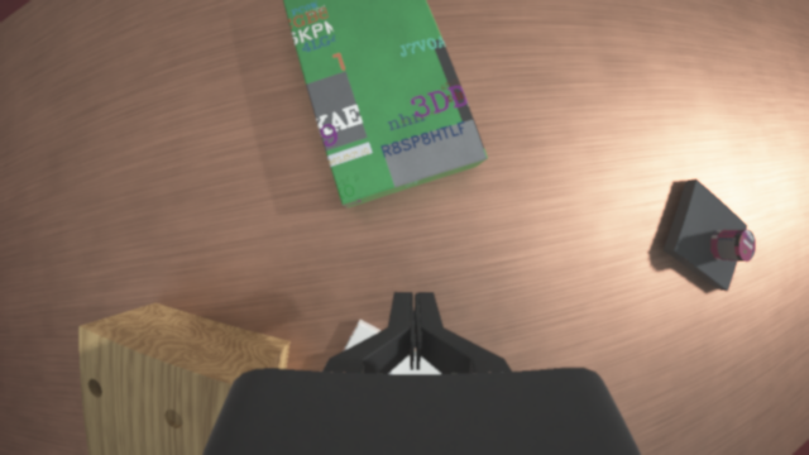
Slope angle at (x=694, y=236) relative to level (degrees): 0
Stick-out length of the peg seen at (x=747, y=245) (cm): 2.8
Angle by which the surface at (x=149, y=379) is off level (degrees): 0
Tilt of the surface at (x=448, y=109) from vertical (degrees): 90
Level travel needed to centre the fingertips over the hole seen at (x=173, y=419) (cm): 11.6
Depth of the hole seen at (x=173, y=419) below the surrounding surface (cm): 0.3
